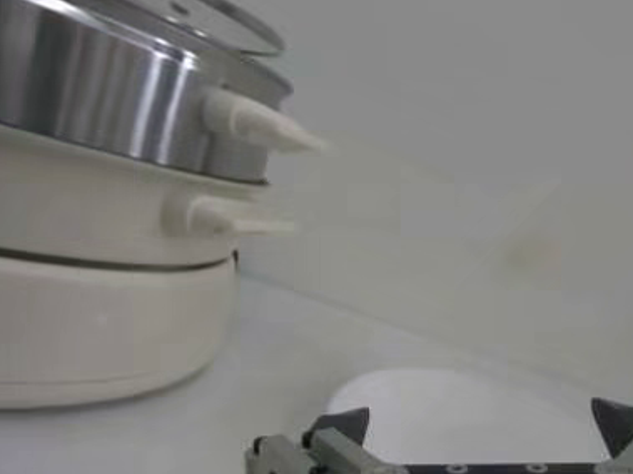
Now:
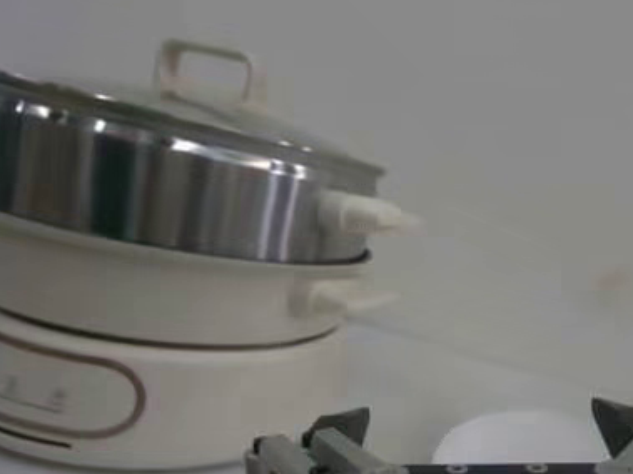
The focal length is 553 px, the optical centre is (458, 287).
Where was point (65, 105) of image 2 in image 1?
out of view
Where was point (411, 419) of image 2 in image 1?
[309, 374]
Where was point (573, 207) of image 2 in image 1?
[493, 172]
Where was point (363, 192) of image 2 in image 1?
[261, 100]
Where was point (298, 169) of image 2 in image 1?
[187, 56]
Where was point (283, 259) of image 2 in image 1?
[161, 162]
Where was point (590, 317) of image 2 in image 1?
[503, 286]
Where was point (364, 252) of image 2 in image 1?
[261, 180]
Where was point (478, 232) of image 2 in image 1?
[393, 190]
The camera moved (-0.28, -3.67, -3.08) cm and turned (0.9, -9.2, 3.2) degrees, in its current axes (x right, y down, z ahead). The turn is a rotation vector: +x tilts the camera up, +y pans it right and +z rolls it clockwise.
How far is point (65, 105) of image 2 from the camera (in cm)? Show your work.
Same point in image 1: out of view, so can't triangulate
Depth: about 28.2 cm
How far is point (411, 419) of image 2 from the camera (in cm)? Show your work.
Same point in image 1: (309, 374)
Lens distortion: small
Without the rotation = (309, 374) rotated by (-0.9, 9.2, -3.2) degrees = (406, 386)
Disparity in y = 386 - 419 = -33 px
Pixels from centre = 386 - 287 = 99 px
Depth = (focal length * move down - pixels from centre * move ahead) / disparity = (553 * (-3.67) - 99 * (-3.08)) / (-33) = (-2029.51 - (-304.92)) / (-33) = -1724.59 / (-33) = 52.3 cm
